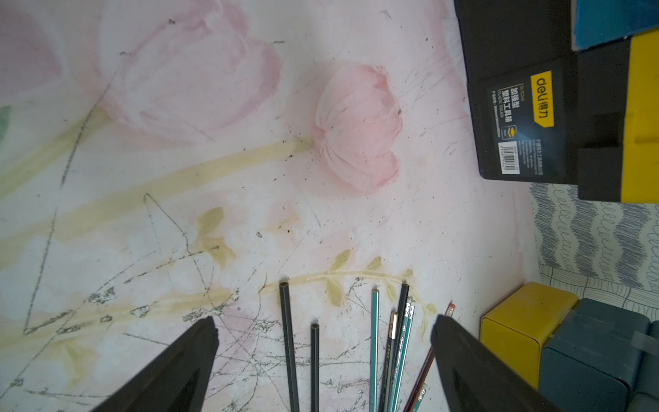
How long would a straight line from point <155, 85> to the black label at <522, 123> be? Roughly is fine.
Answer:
35 centimeters
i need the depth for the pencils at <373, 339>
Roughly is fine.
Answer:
24 centimeters
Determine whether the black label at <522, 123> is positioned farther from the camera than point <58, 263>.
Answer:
Yes
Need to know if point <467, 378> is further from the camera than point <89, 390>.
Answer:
No
